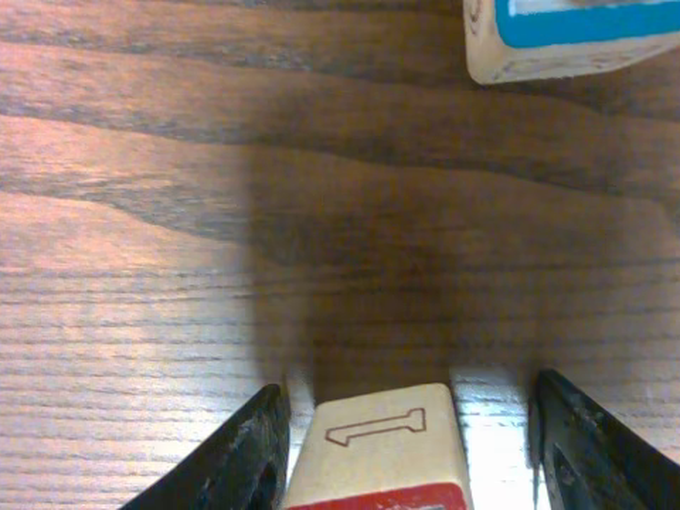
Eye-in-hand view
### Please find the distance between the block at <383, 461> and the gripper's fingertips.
roughly 0.7 inches

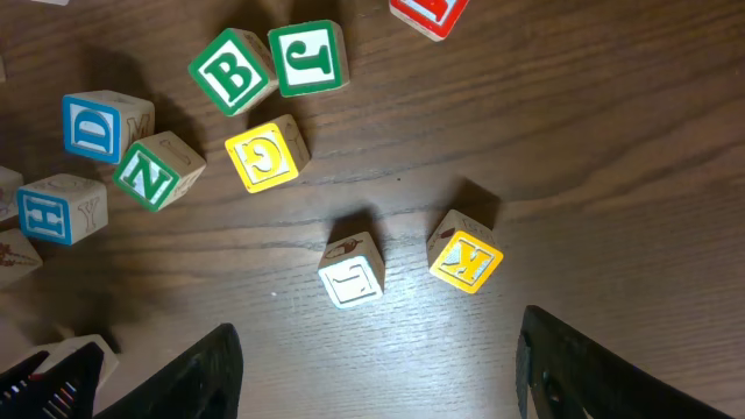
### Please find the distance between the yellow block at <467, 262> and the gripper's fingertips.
roughly 4.8 inches

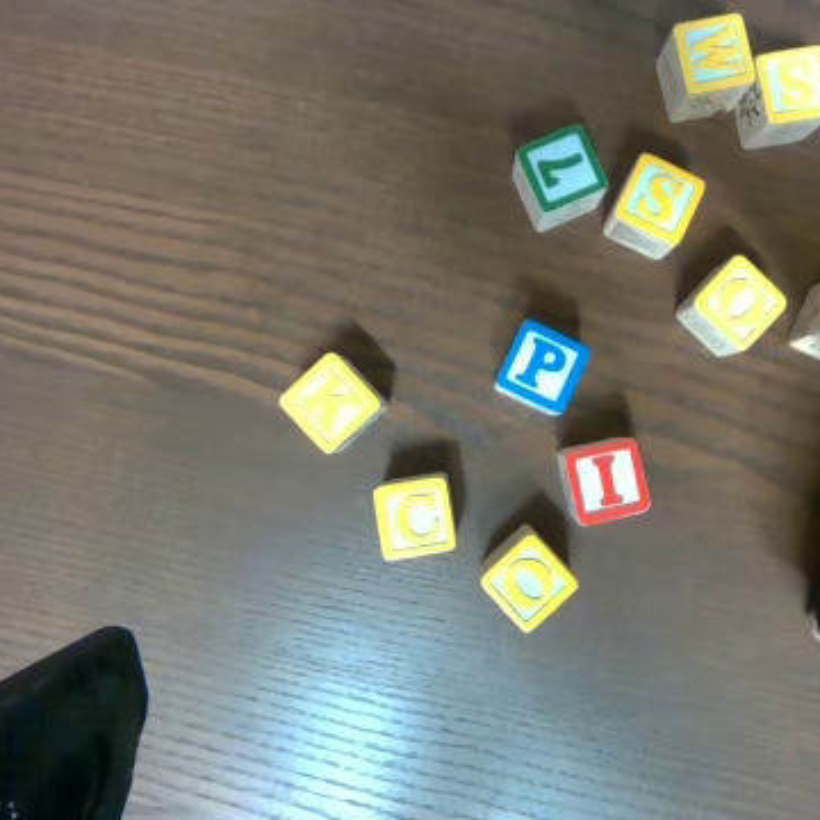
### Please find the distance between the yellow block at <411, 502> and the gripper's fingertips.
roughly 8.0 inches

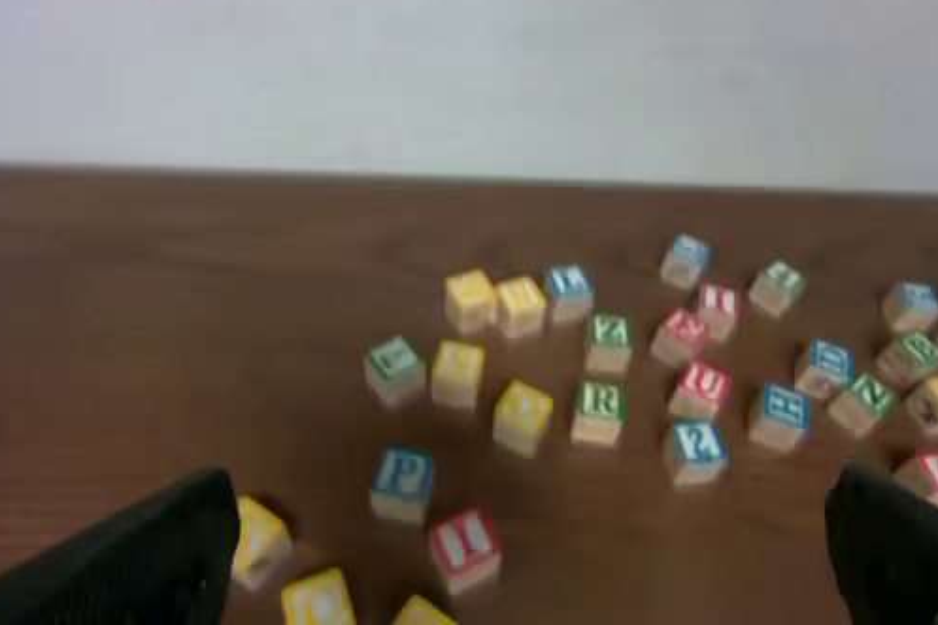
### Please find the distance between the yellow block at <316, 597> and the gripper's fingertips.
roughly 10.2 inches

